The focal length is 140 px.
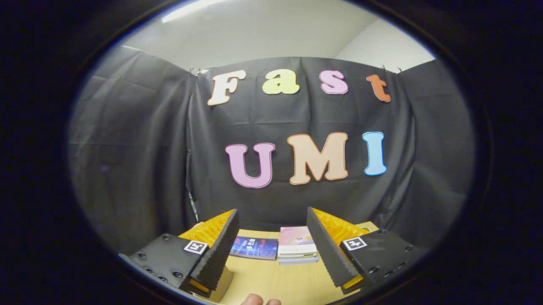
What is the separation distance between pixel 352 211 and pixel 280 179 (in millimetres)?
530

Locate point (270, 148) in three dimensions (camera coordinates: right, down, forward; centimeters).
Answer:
(-2.2, -6.4, 80.0)

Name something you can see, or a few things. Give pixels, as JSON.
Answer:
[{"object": "table", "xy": [271, 284]}]

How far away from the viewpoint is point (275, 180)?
79.6 centimetres

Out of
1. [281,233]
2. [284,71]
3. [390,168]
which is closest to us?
[281,233]

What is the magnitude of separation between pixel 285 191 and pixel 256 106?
62.3 centimetres

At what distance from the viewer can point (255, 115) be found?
81.4 cm

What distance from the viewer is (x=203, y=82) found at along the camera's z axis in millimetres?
895

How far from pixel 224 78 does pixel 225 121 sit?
1.410ft

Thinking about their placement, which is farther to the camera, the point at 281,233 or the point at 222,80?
the point at 222,80

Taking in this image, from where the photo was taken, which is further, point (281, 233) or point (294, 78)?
point (294, 78)

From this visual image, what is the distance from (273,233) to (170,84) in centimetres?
137.8

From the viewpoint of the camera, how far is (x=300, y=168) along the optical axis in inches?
30.62

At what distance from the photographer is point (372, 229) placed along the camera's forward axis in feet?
1.741

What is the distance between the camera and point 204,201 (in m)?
0.848

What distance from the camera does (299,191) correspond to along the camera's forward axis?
2.557 feet

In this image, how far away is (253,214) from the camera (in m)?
0.814

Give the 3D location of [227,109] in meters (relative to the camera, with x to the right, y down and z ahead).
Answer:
(-0.315, -0.372, 0.846)
